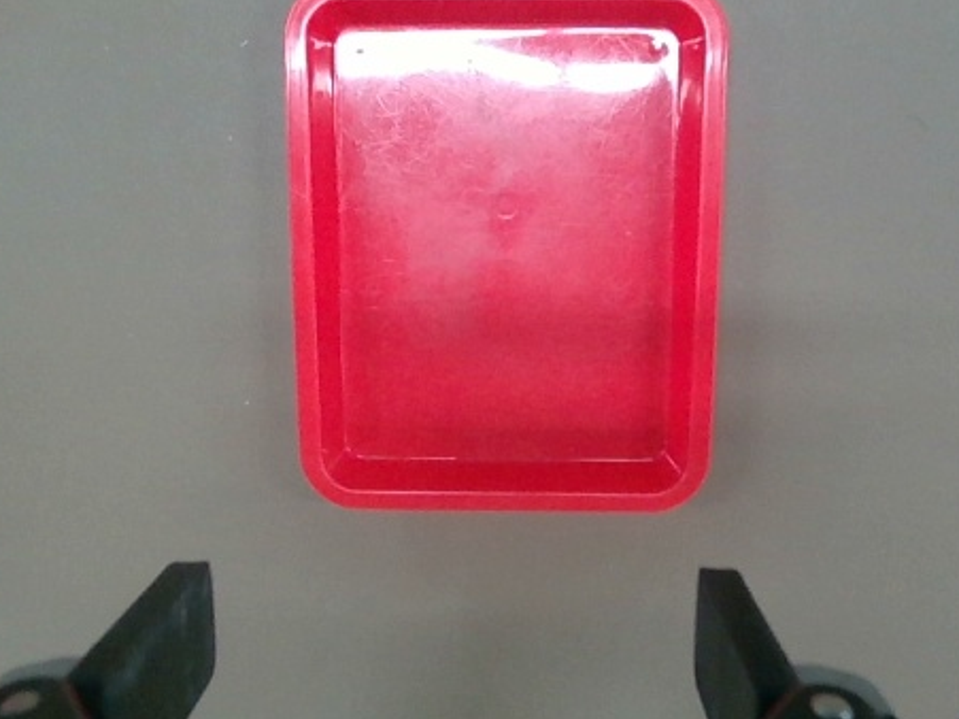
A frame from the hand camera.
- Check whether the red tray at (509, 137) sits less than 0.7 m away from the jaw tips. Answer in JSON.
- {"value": true}
